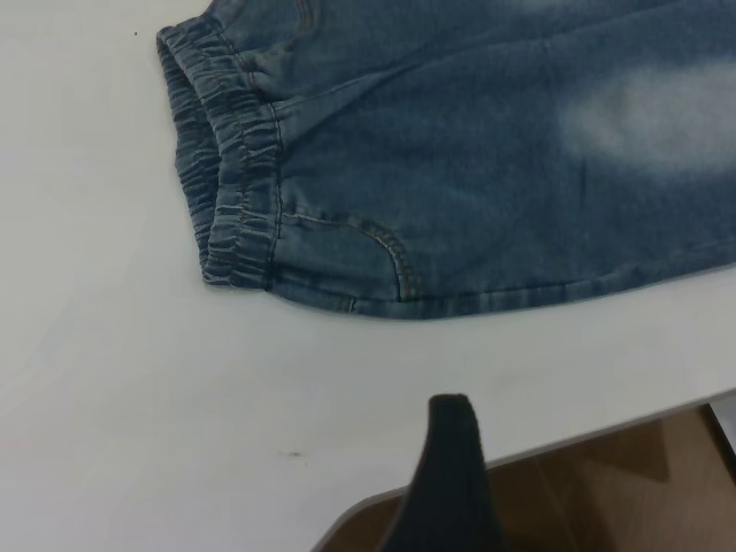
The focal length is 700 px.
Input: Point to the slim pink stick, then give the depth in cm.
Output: I'd need a view that shows the slim pink stick, and this one doesn't.
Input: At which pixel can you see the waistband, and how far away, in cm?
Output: (230, 184), 42 centimetres
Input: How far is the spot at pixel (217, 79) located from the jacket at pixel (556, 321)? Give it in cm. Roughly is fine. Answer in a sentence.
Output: I can't spot any jacket.
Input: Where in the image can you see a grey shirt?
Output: This image doesn't seem to have a grey shirt in it.
